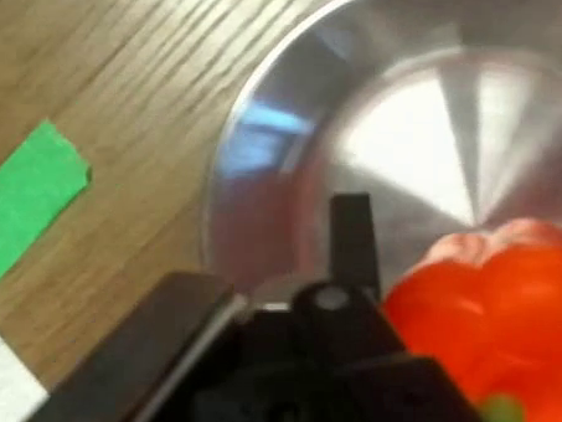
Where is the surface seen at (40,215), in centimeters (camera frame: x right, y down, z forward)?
(-7.0, 0.1, 27.4)

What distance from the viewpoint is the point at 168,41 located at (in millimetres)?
256

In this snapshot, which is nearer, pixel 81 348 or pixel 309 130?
pixel 309 130

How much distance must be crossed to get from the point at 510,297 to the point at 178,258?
0.134 m

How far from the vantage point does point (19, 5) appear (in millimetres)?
267

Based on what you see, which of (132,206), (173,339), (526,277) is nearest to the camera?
(173,339)

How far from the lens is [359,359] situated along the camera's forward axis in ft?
0.357

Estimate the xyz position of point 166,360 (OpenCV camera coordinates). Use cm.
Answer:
(-1.4, 1.8, 11.2)

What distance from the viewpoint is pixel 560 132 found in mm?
225

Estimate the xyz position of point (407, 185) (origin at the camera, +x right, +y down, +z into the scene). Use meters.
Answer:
(0.034, -0.007, 0.239)

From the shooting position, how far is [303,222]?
9.72 inches

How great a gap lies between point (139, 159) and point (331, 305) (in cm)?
14.8

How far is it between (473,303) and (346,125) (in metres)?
0.098

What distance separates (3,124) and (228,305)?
0.172 m

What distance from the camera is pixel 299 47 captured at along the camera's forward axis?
0.756 ft

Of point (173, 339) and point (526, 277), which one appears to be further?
point (526, 277)

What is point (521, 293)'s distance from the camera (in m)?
0.148

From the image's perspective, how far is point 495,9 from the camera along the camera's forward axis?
8.47 inches

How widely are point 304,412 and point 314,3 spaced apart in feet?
0.485

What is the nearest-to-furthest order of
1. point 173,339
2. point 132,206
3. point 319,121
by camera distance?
point 173,339 → point 319,121 → point 132,206

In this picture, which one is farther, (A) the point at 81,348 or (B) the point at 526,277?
(A) the point at 81,348

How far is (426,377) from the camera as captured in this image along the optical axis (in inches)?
4.00

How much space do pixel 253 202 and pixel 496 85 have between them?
0.232ft
